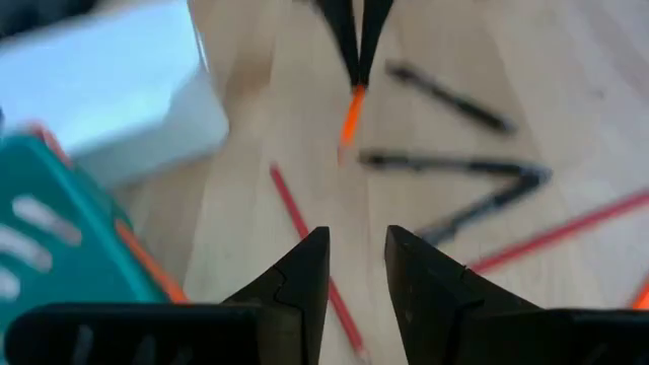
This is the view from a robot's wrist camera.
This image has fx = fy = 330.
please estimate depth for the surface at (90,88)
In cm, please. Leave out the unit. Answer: 36.5
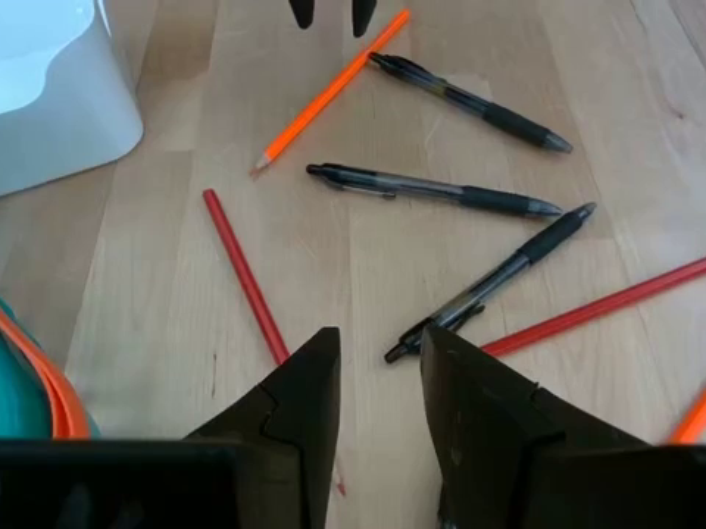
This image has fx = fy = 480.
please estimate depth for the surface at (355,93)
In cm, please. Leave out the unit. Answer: 31.2
